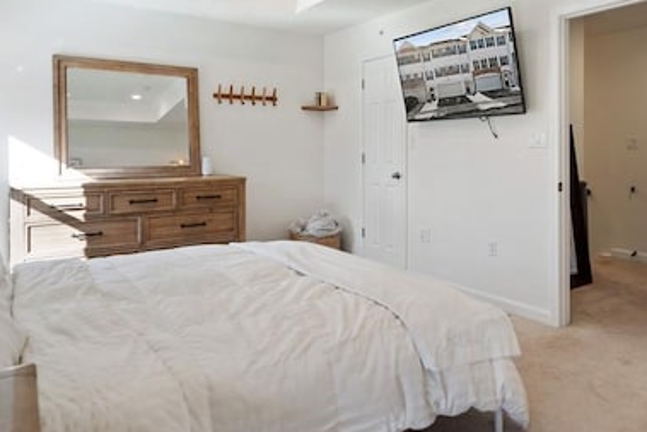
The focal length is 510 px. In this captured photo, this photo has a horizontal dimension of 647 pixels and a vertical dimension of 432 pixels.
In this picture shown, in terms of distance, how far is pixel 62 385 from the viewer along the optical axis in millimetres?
1415

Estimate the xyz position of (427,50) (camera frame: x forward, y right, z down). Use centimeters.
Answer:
(379, 81, -128)

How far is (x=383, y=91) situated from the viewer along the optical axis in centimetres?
463

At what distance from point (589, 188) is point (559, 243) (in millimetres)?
2551

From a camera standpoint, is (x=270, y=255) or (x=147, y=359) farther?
(x=270, y=255)

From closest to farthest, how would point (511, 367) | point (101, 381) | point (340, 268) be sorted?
point (101, 381), point (511, 367), point (340, 268)

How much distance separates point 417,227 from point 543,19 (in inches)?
78.9

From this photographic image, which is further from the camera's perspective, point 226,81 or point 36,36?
point 226,81

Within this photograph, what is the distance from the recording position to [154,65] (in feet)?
15.1

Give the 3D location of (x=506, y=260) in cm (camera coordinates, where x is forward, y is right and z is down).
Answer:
(363, 133, 32)

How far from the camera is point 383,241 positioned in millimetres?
4832

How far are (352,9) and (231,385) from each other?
361 cm

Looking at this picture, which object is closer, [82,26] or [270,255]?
[270,255]

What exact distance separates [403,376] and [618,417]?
114 cm

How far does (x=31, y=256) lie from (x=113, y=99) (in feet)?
4.68

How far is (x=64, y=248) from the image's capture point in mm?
3939

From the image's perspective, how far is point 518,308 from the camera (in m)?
3.56

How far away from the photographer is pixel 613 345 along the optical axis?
293 cm

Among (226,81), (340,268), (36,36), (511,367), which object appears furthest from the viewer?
(226,81)

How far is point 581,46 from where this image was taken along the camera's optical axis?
406 centimetres

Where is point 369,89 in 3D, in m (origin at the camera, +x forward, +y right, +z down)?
(4.82, 0.45, -1.22)

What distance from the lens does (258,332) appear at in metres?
1.76

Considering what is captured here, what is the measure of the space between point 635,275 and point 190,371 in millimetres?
4337
